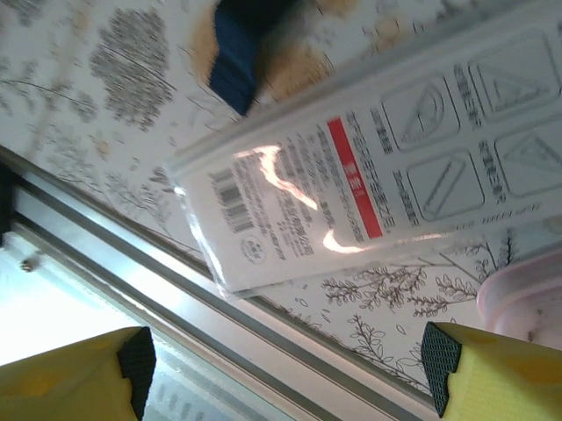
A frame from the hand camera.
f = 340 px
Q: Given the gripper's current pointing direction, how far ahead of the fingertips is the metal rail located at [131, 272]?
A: 4.7 inches
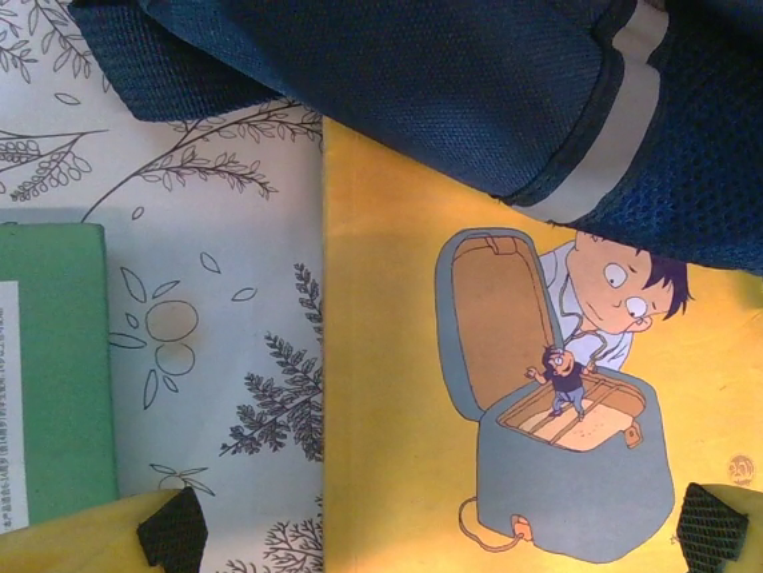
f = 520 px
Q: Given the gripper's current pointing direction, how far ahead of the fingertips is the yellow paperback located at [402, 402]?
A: 1.8 inches
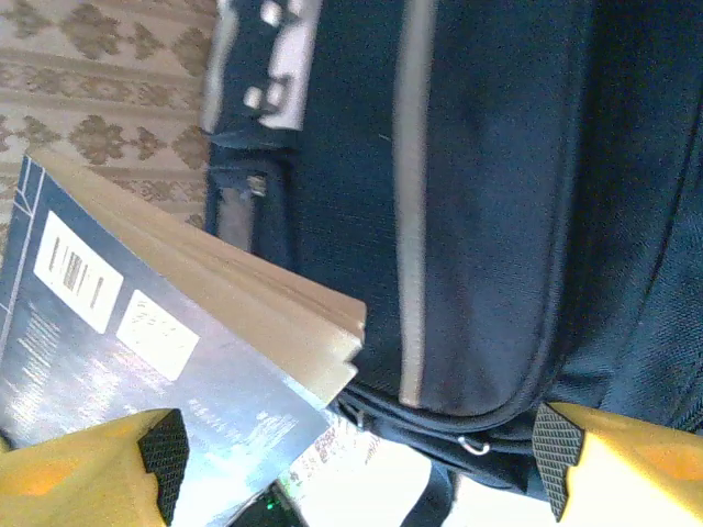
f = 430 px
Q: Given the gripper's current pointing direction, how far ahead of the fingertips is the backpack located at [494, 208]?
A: 3.3 inches
